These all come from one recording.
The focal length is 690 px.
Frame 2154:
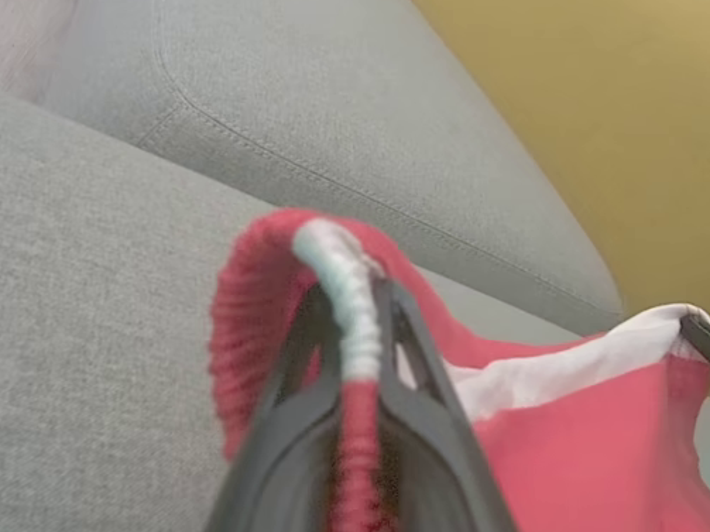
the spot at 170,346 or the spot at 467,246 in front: the spot at 170,346
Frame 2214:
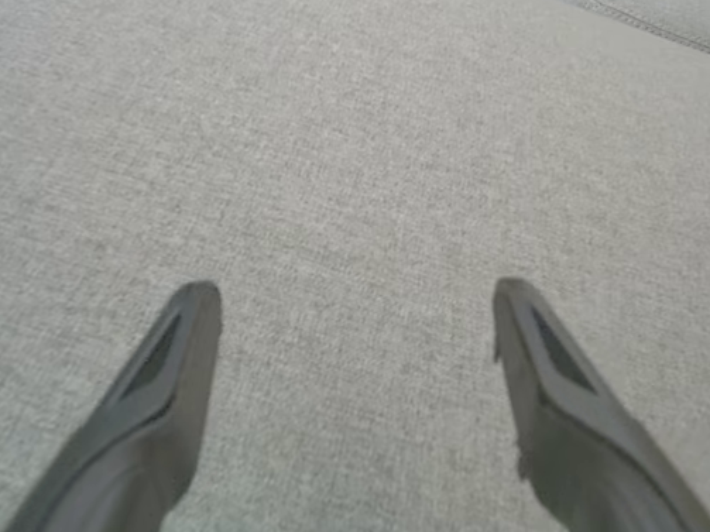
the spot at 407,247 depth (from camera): 19 cm
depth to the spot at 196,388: 9 cm
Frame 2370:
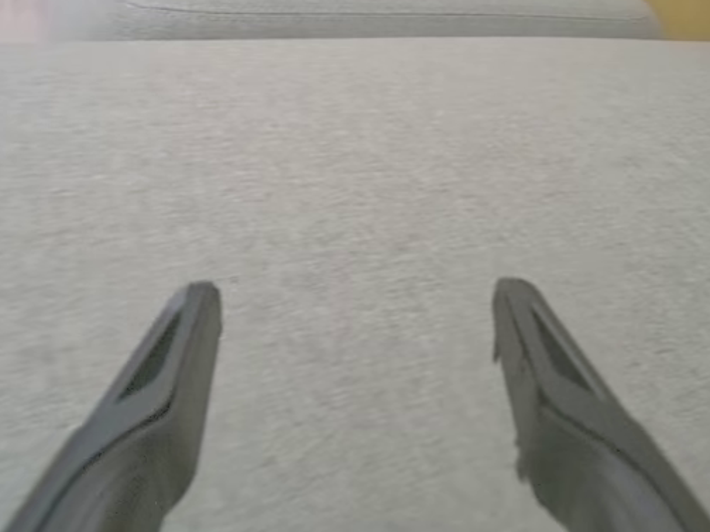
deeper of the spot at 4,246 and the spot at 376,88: the spot at 376,88
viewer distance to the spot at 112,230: 19 cm
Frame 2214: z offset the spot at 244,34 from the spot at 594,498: 17 cm
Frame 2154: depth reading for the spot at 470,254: 58 cm
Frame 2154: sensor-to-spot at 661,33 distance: 89 cm
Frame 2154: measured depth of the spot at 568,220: 75 cm
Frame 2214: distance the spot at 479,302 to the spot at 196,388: 11 cm
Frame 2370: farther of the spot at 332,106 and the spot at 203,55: the spot at 203,55
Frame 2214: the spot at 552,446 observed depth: 8 cm
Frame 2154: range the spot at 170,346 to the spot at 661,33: 89 cm
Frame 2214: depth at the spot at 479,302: 18 cm
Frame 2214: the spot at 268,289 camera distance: 17 cm
